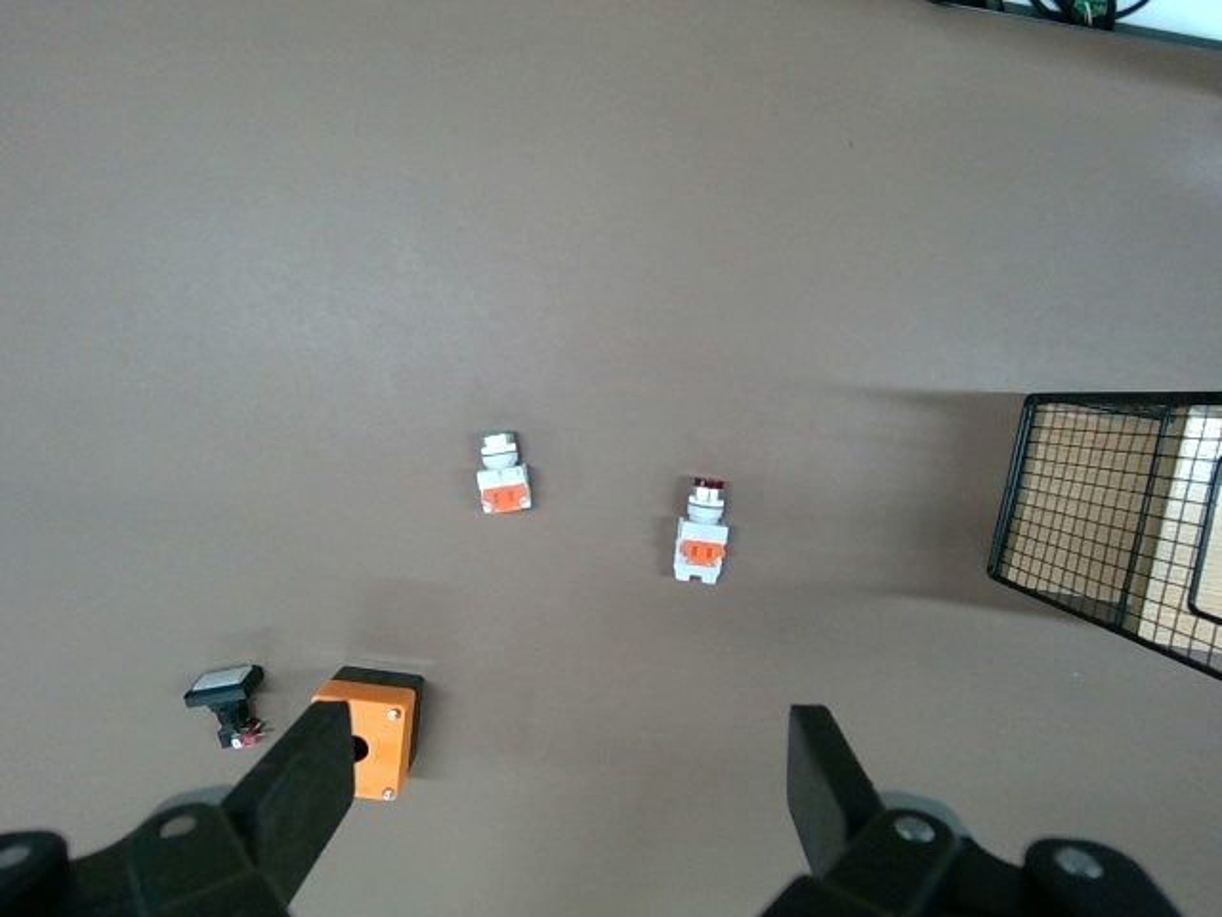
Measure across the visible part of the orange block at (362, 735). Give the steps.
Actual size ≈ 9.6 cm
Edge pixels: (355, 795), (371, 670)
Size in pixels = sqrt((371 - 355)^2 + (795 - 670)^2) = 126 px
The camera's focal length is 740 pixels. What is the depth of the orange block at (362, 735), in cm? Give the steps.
Depth = focal length * actual size / size in pixels = 740 * 9.6 / 126 = 56.4 cm
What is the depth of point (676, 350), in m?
0.599
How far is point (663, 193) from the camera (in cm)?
58.7
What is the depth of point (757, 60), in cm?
57.9
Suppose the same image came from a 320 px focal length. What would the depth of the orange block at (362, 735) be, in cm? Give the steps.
Depth = focal length * actual size / size in pixels = 320 * 9.6 / 126 = 24.4 cm
